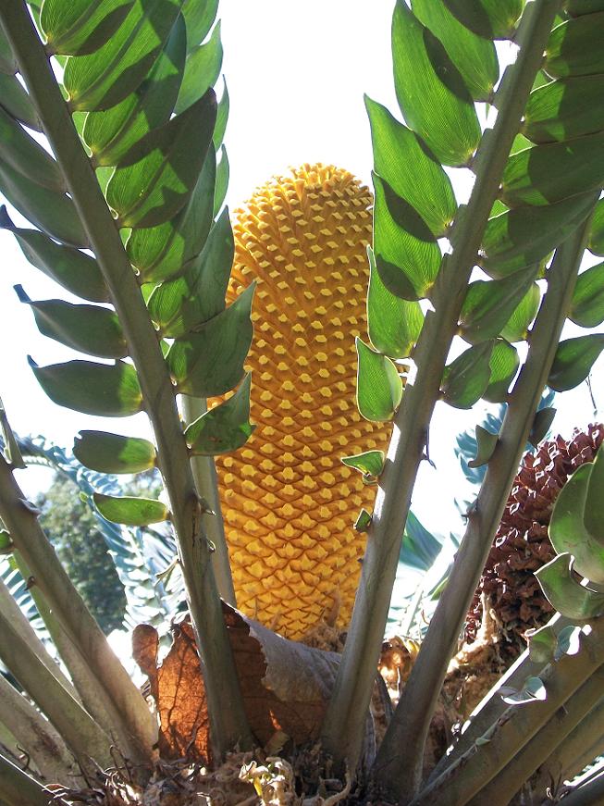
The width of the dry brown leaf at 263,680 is 12.6 centimetres.
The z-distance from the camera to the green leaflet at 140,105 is 101.2 centimetres.
